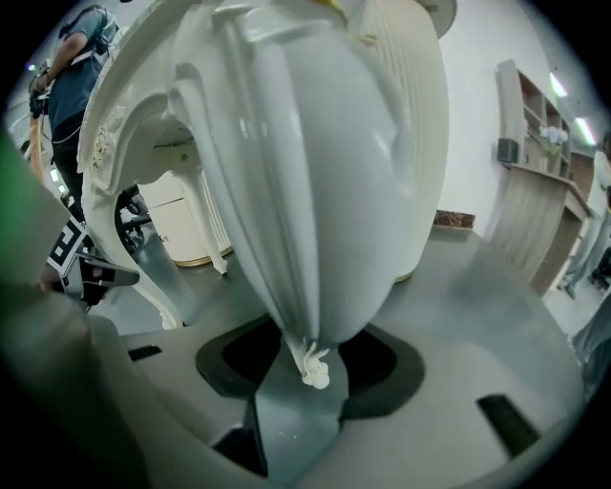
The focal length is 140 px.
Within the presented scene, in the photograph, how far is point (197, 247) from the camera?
38.7cm

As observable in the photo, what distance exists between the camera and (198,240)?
378 millimetres

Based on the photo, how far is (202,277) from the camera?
374 millimetres

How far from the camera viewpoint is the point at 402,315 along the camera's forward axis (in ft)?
0.82

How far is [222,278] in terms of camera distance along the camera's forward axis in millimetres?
368

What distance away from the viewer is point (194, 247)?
1.254 feet

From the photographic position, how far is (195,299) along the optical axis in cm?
31.1
